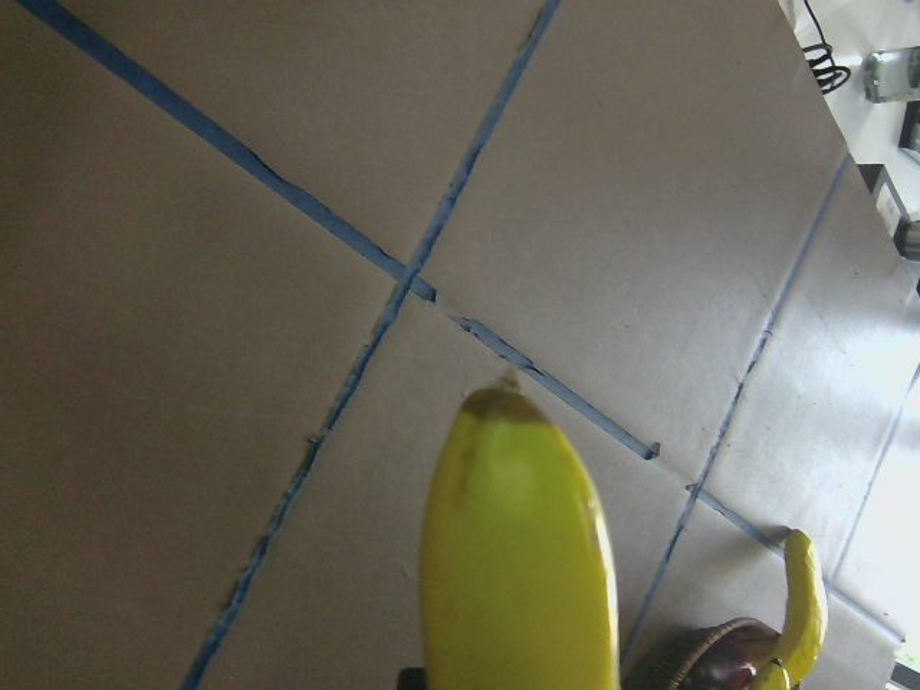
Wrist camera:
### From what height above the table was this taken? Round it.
34 cm.

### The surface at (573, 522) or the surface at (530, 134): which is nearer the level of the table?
The surface at (530, 134).

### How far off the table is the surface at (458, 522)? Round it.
24 cm.

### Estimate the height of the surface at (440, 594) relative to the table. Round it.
24 cm.

